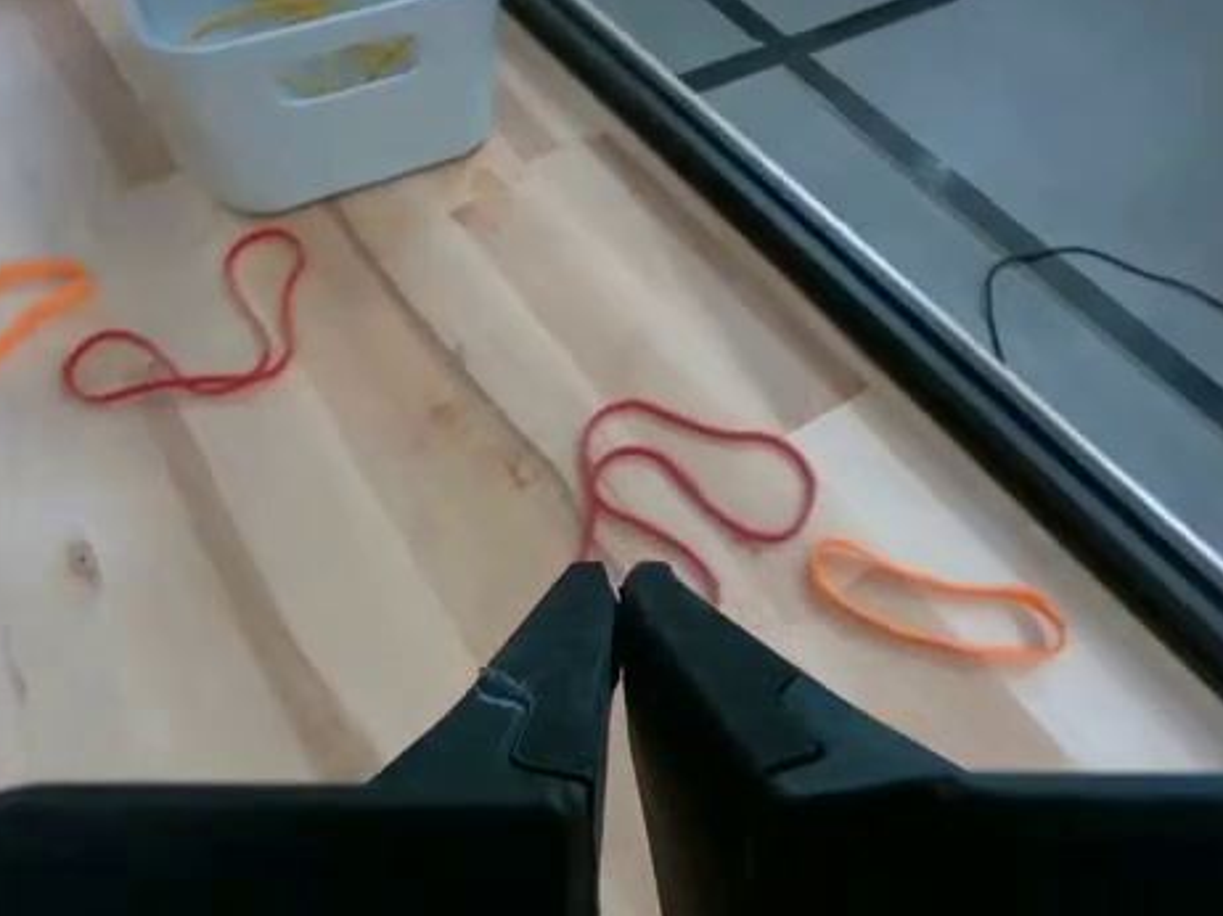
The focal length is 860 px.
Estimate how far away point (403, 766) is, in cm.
6.0
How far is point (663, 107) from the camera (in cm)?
37.9
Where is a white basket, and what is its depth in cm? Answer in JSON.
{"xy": [281, 146], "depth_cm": 33.3}
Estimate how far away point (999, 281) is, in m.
1.51
